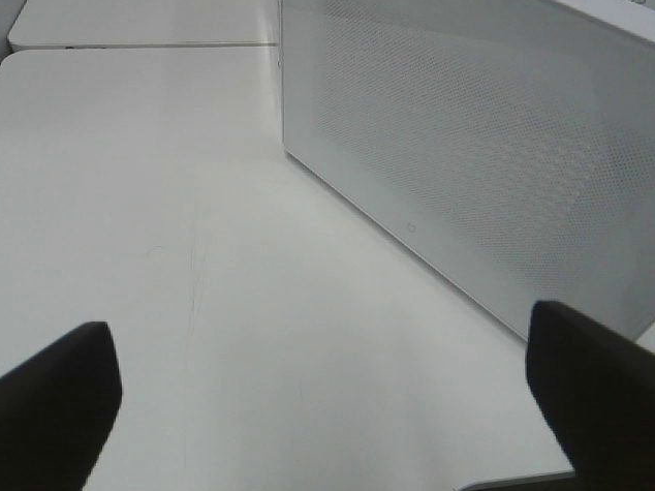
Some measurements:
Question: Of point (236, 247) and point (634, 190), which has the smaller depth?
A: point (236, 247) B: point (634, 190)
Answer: B

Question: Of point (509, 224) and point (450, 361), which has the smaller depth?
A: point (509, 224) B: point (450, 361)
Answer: A

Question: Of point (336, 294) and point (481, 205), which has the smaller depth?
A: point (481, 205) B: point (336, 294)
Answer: A

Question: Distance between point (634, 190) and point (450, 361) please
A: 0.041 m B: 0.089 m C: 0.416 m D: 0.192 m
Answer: D

